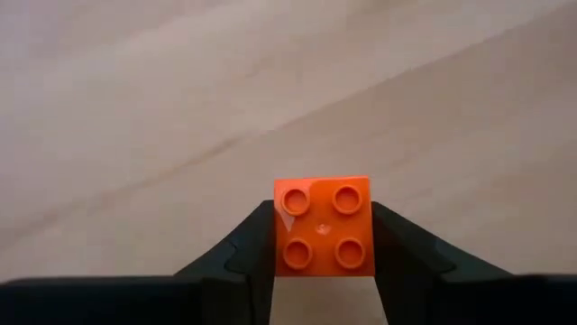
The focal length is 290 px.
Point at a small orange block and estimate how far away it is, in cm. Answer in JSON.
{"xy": [323, 216], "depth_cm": 9.2}
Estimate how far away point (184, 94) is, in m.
0.155
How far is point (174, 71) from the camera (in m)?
0.158
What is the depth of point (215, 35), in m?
0.167
